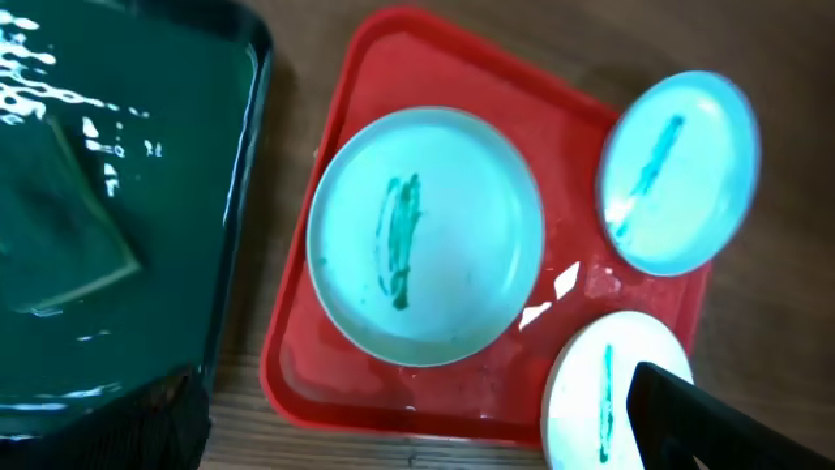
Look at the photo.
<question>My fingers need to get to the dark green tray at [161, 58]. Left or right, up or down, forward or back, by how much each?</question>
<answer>left 15.5 cm; up 5.7 cm; forward 20.5 cm</answer>
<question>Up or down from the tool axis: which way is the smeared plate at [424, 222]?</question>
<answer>down</answer>
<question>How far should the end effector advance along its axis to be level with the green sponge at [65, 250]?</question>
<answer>14.2 cm</answer>
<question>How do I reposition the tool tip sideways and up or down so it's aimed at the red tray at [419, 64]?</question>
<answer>right 0.1 cm; up 4.8 cm</answer>
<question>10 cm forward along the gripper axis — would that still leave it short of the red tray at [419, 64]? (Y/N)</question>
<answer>Y</answer>
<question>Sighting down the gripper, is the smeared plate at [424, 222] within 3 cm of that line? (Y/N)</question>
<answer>N</answer>
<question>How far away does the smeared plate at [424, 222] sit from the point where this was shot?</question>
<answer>32.6 cm</answer>
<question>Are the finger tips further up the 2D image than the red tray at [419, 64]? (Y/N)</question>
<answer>N</answer>
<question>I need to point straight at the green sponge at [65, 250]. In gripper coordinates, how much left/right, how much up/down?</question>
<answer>left 20.2 cm; down 4.1 cm</answer>
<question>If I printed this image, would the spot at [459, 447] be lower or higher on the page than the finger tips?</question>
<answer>lower</answer>
